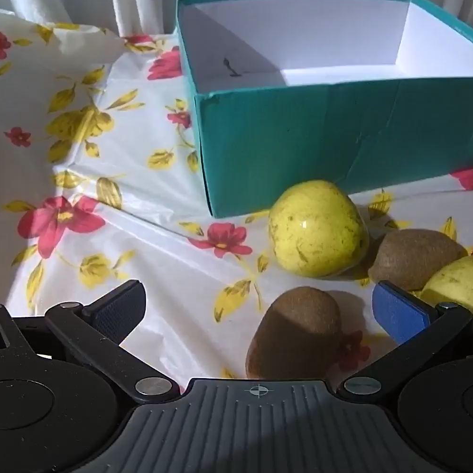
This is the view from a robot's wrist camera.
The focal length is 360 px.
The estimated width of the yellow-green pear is 5.5 cm.
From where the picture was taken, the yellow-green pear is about 19.6 cm away.
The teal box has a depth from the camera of 22.8 cm.
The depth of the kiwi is 20.5 cm.
